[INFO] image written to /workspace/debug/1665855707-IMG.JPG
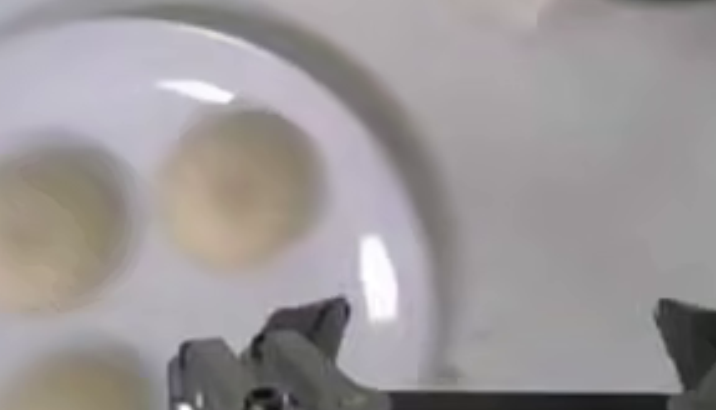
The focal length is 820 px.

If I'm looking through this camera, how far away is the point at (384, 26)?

roughly 0.459 m

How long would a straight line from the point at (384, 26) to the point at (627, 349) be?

roughly 0.242 m

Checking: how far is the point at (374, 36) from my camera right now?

roughly 0.459 m

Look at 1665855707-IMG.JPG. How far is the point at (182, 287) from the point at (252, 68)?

roughly 0.123 m

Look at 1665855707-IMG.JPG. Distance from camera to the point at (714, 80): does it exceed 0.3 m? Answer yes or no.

yes

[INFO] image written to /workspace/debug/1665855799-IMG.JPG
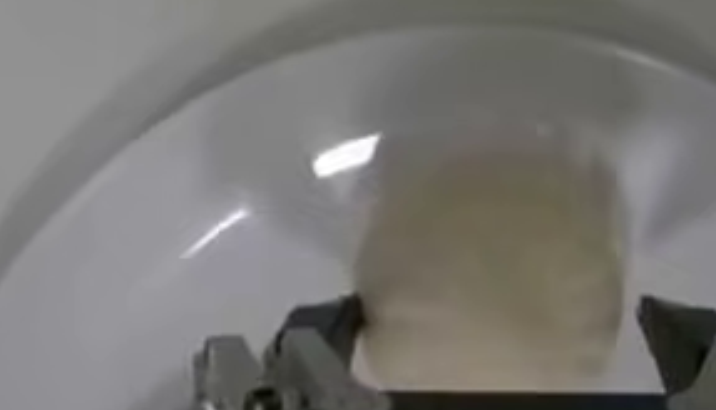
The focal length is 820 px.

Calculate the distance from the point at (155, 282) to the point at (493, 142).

roughly 0.107 m

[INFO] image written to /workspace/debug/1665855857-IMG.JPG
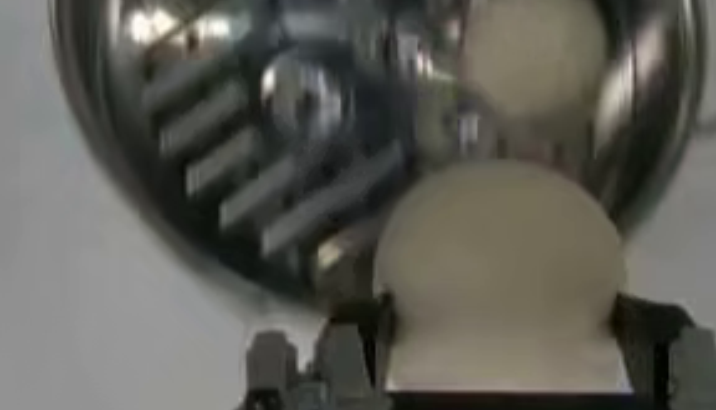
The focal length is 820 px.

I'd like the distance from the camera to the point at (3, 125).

roughly 0.556 m

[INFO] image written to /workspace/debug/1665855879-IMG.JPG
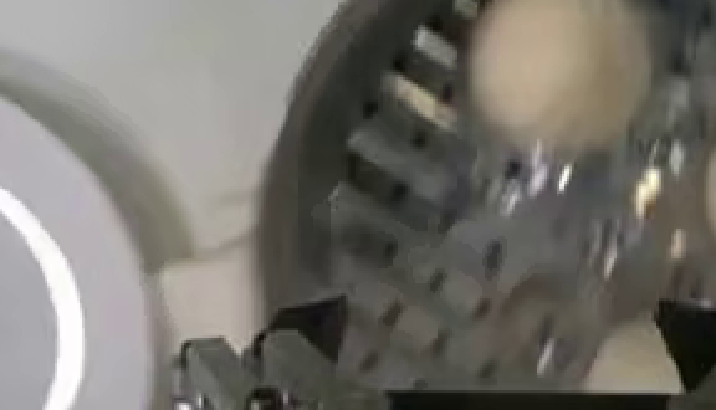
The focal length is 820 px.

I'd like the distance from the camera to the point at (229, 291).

roughly 0.500 m

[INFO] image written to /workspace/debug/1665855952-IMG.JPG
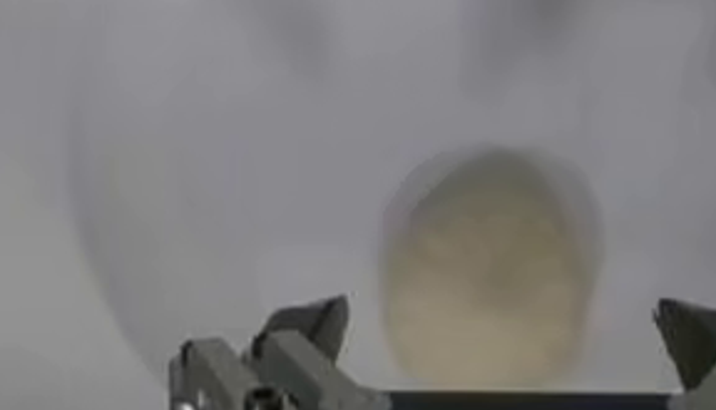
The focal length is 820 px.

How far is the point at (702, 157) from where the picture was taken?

roughly 0.311 m

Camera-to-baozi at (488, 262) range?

roughly 0.323 m

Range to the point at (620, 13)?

roughly 0.309 m

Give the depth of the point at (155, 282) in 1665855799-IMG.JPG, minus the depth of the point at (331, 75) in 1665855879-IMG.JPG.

-0.078 m

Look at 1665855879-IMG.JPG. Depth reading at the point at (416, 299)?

roughly 0.356 m

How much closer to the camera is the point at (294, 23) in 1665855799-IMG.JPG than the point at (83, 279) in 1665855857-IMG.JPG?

0.286 m

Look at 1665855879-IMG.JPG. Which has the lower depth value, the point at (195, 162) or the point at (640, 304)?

the point at (640, 304)

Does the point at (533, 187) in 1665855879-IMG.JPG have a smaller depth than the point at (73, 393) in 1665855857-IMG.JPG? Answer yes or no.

yes

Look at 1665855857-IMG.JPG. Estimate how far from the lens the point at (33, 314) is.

roughly 0.536 m

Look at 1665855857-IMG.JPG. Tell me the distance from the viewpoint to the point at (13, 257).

roughly 0.542 m

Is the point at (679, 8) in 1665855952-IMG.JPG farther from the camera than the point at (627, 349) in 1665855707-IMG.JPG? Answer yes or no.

no

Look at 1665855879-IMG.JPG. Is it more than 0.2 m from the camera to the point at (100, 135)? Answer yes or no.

yes

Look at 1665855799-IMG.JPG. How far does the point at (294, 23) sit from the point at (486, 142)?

roughly 0.071 m

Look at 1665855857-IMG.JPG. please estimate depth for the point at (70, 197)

roughly 0.552 m

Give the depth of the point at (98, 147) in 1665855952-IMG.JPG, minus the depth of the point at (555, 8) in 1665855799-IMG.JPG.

0.072 m

